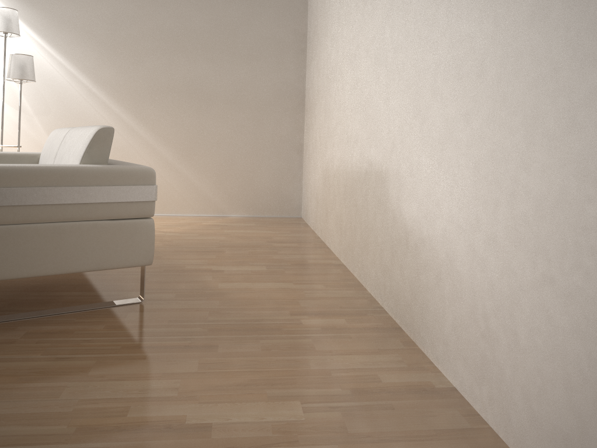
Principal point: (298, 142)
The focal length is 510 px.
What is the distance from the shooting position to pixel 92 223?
190cm

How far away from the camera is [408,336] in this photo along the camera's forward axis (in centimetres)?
186

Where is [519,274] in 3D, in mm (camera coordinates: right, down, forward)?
(503, 300, 1161)

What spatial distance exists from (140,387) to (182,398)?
14 centimetres

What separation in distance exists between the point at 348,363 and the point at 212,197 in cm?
323

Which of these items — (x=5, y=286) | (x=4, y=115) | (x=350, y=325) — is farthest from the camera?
(x=4, y=115)

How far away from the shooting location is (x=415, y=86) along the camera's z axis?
1873mm

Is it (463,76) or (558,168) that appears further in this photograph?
(463,76)

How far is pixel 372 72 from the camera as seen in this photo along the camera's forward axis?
2463 millimetres

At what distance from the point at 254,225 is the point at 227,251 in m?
1.06

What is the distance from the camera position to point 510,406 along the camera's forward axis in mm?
1181

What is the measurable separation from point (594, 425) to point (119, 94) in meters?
4.36

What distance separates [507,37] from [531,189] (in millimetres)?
380

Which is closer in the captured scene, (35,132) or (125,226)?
(125,226)

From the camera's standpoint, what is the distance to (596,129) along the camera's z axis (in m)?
0.93

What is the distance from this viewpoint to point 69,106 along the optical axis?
454cm

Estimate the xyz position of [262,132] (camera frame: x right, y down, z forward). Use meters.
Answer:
(-0.34, -0.09, 4.75)

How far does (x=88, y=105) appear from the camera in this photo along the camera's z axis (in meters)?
4.56

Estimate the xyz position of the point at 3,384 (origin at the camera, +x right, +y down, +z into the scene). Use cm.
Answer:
(-81, 66, 140)

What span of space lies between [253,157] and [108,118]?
134 centimetres

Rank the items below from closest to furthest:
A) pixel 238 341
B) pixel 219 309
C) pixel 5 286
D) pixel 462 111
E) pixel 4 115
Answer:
pixel 462 111 → pixel 238 341 → pixel 219 309 → pixel 5 286 → pixel 4 115

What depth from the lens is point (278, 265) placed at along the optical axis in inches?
113

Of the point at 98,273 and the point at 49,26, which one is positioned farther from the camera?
the point at 49,26
